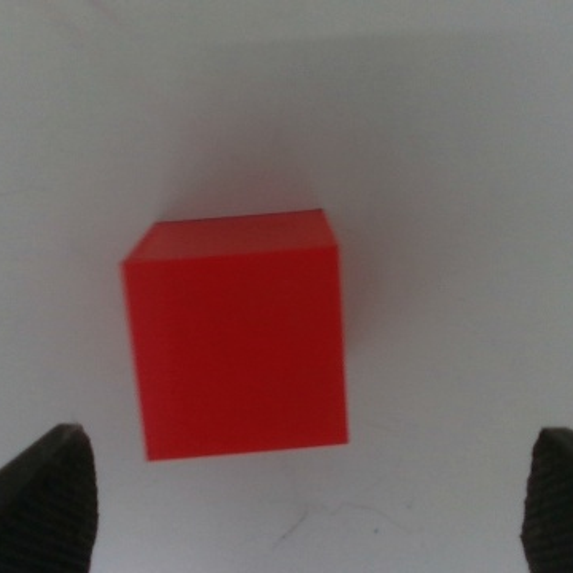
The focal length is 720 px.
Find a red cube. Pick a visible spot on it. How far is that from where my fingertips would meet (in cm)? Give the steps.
Where the fingertips would meet: pixel (312, 476), depth ≈ 11.9 cm
Red cube: pixel (236, 336), depth ≈ 16.1 cm
Forward = object depth − fingertip depth = 16.1 − 11.9 = 4.2 cm
Right of the fingertips ≈ -1.5 cm
Down from the fingertips ≈ -2.0 cm
Total distance = √(forward² + right² + down²) = √(4.2² + (-1.5)² + (-2.0)²) = 4.9 cm
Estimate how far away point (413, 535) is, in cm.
24.2
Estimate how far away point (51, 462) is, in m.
0.099
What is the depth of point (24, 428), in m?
0.223
